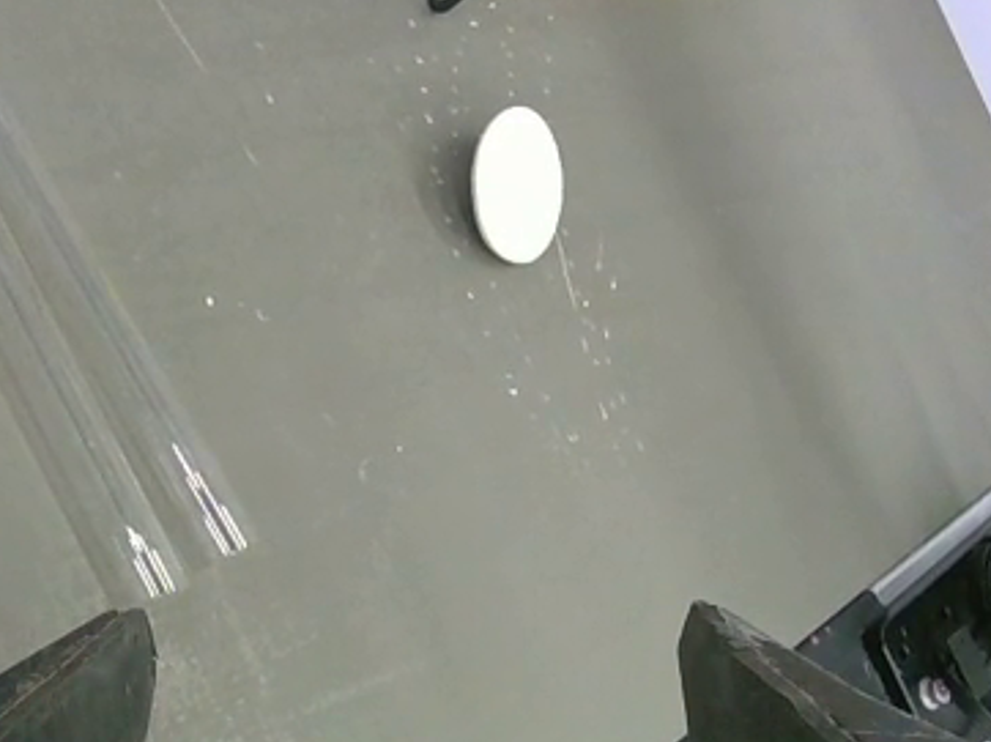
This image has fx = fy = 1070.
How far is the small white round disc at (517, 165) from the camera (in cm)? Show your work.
Real size ≈ 5.3 cm
Edges: (517, 108), (517, 264)
Apparent size = 264 - 108 = 156 px
Depth = focal length * real size / apparent size = 1070 * 5.3 / 156 = 36.4 cm
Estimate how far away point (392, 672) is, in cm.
31.5
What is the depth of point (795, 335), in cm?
47.0
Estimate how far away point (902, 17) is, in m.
0.612
